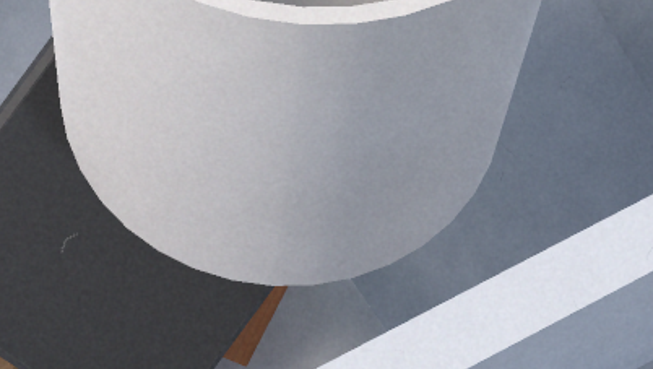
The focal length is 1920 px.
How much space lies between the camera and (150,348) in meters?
0.42

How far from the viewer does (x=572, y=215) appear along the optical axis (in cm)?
54.6

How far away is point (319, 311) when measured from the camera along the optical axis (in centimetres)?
47.1

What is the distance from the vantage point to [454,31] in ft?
0.97

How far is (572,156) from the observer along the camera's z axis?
55.1 cm

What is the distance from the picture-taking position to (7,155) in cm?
40.0

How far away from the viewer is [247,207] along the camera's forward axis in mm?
336
